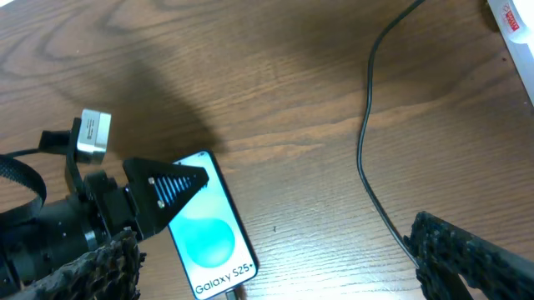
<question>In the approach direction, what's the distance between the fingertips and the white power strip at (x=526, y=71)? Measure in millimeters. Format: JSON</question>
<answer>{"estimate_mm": 190}</answer>
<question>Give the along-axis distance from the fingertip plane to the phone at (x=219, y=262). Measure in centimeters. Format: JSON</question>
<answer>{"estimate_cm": 15.7}</answer>
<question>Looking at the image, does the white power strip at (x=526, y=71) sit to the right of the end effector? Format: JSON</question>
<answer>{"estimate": true}</answer>
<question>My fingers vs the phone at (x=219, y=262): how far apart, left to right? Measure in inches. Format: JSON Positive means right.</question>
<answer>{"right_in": -2.1}</answer>
